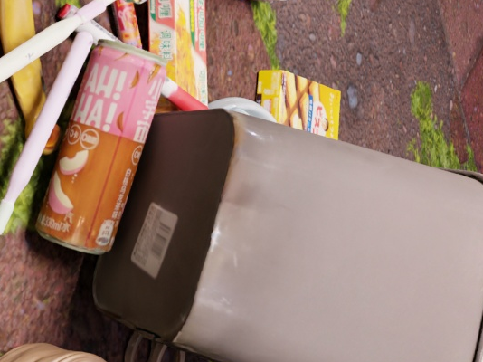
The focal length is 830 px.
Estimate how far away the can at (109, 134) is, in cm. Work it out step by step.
Opposite edges: (133, 48), (68, 248)
Physical size ≈ 15.2 cm
Size in pixels = √((133 - 68)² + (248 - 48)²) = 210 px
Distance = focal length · physical size / size in pixels = 830 · 15.2 / 210 = 60.1 cm
